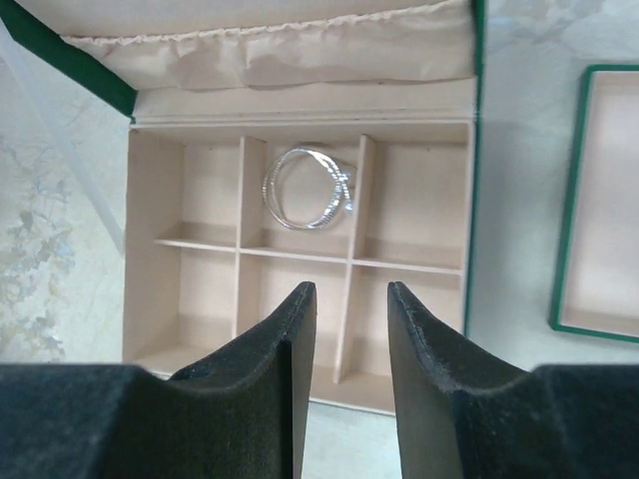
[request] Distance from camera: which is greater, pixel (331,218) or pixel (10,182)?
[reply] Pixel (10,182)
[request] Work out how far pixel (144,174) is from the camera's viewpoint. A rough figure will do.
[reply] Approximately 311 millimetres
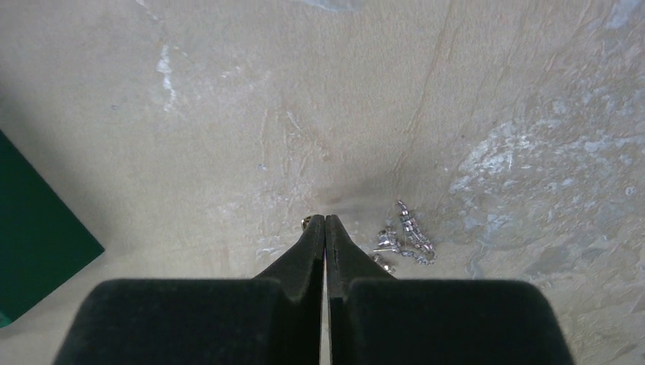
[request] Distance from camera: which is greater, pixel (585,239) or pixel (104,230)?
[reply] Pixel (104,230)
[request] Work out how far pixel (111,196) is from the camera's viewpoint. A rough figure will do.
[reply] Approximately 186 millimetres
